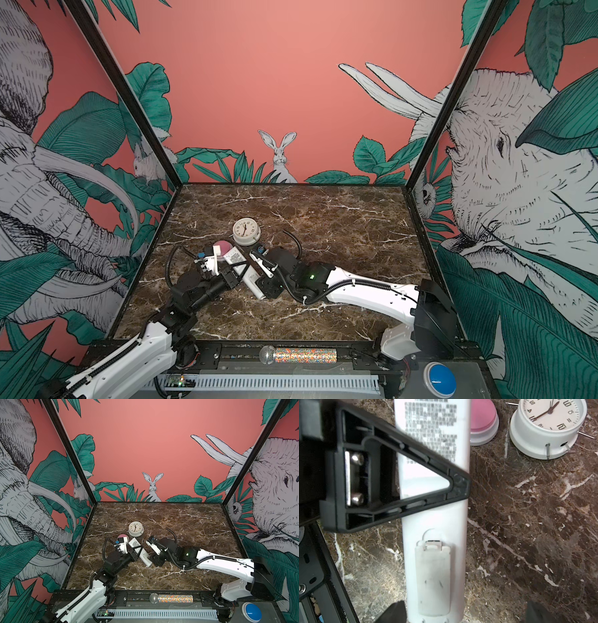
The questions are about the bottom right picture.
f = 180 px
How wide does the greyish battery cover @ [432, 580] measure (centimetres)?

2.5 cm

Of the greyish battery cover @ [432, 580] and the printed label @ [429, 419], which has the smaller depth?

The printed label

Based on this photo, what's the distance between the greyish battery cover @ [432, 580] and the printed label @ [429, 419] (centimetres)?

10.4 cm

